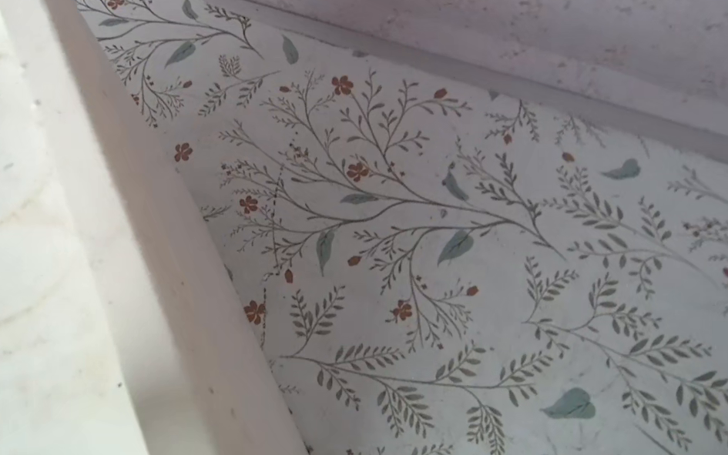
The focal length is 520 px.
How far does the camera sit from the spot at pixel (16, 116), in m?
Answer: 0.151 m
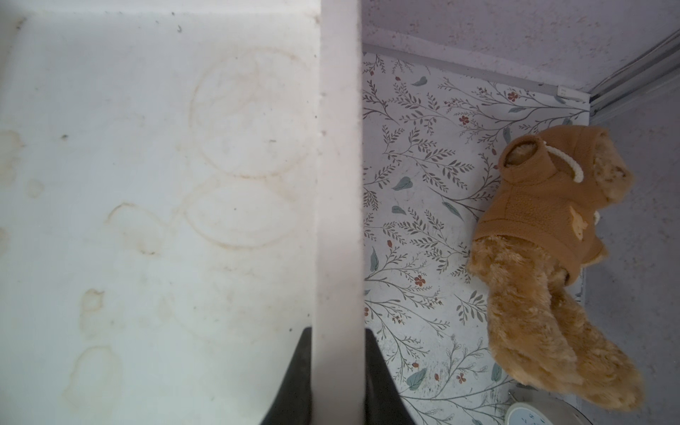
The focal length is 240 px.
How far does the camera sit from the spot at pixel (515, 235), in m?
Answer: 0.265 m
